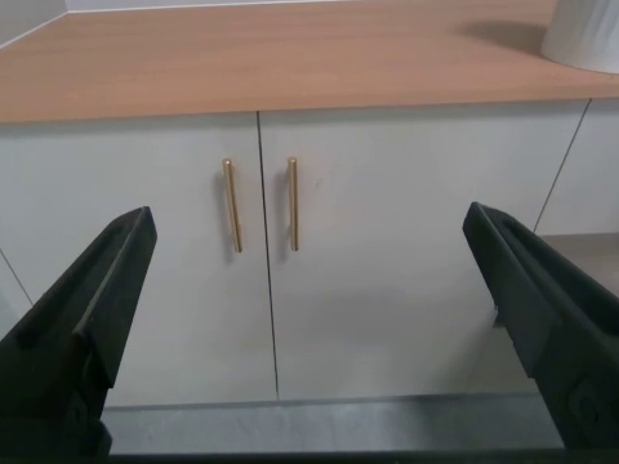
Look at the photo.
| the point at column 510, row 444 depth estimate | 934 millimetres |
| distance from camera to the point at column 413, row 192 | 580 millimetres |
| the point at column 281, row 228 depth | 603 millimetres |
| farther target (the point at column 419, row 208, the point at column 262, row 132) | The point at column 419, row 208 |
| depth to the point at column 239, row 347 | 768 millimetres |
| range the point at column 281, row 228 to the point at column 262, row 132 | 153 millimetres |
